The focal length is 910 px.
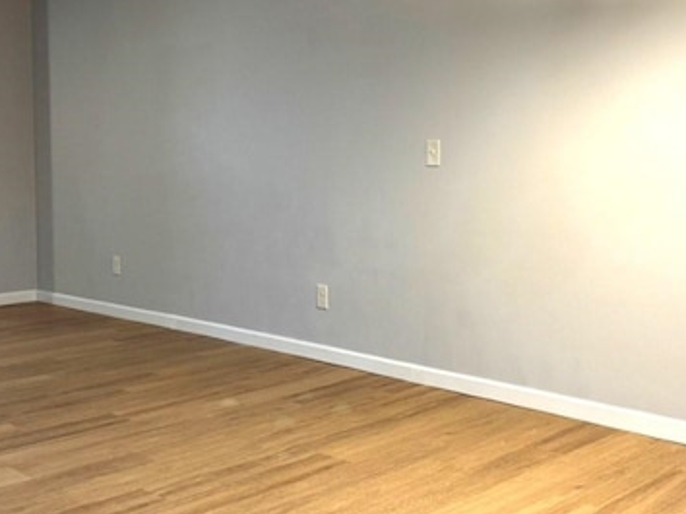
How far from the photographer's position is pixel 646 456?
3.23 metres

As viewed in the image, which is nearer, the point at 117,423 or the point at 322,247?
the point at 117,423

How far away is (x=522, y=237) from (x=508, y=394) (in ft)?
2.24

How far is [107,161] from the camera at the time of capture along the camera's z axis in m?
6.07

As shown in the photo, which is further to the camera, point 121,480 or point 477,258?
point 477,258

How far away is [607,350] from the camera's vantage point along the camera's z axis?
3.54m

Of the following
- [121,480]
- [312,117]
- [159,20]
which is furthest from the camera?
[159,20]

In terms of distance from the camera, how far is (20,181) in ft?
21.9

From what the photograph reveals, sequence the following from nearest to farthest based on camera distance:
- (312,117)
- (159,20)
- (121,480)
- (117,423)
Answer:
(121,480), (117,423), (312,117), (159,20)

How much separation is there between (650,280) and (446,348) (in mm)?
1088

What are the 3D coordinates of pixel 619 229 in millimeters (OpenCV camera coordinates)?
(1072, -103, 3445)

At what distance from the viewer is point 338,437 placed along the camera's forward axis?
3.55 m

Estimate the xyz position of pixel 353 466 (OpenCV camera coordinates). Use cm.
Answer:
(4, 73, 324)

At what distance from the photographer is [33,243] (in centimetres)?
678

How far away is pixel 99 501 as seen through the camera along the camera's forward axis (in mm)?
3005

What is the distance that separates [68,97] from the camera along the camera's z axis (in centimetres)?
633

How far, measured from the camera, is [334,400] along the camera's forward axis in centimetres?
404

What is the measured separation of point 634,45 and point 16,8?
15.7ft

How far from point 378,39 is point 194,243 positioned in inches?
72.2

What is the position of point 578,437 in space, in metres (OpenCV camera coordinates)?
(0.90, 0.69, 3.45)

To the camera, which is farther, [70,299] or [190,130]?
[70,299]

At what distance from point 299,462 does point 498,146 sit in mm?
1544

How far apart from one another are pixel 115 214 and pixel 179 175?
0.75 meters
